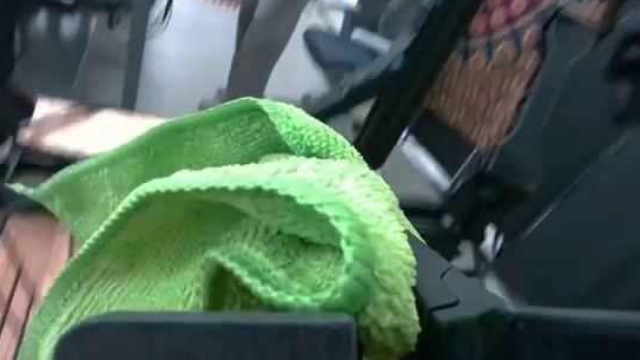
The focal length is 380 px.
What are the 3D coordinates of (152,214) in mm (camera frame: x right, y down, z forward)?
(-38, 8, 88)

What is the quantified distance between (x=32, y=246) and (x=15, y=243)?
1.2 cm

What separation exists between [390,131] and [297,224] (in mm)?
362

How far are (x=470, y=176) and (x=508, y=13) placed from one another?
1.908 m

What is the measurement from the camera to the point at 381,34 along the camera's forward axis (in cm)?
199.4

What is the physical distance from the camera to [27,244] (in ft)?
1.124

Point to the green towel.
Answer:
(376, 300)

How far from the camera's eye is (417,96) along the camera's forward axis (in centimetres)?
39.2

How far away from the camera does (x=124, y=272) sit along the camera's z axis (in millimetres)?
92

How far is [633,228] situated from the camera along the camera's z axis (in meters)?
1.373

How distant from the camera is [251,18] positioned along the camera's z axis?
166.3 centimetres

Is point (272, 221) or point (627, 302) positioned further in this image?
point (627, 302)

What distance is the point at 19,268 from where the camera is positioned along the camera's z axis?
0.326 meters

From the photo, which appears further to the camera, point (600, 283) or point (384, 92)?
point (600, 283)

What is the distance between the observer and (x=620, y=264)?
1402 millimetres

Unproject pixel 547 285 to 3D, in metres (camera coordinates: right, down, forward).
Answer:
(0.988, 0.455, 1.609)

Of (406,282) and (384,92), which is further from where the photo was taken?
(384,92)

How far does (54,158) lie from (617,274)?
178.3 centimetres
